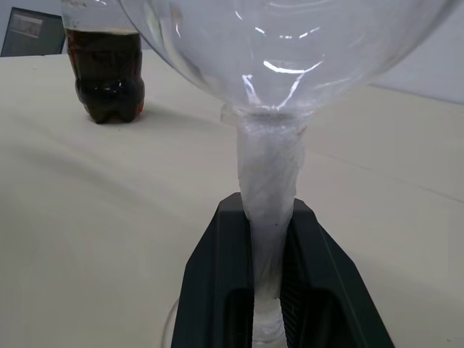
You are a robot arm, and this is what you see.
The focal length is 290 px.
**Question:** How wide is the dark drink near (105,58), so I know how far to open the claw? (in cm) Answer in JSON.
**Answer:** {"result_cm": 5.8}

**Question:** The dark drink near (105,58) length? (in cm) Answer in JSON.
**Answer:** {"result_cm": 8.3}

